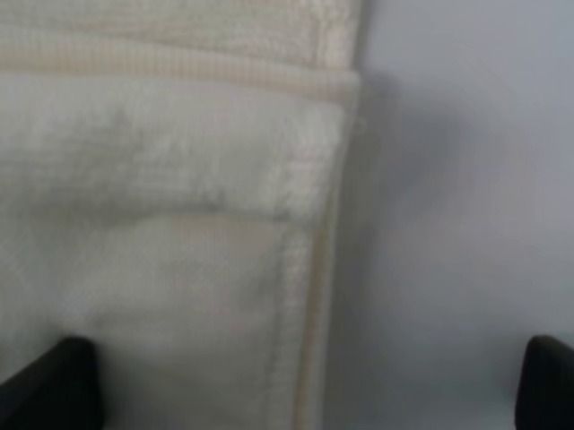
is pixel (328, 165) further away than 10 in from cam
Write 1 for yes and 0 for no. 0
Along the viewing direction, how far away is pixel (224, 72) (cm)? approximately 10.8 cm
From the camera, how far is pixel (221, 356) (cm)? approximately 11.8 cm
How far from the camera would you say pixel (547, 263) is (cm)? approximately 11.7 cm
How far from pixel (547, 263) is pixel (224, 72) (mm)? approximately 79 mm
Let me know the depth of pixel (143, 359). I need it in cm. approximately 11.8 cm
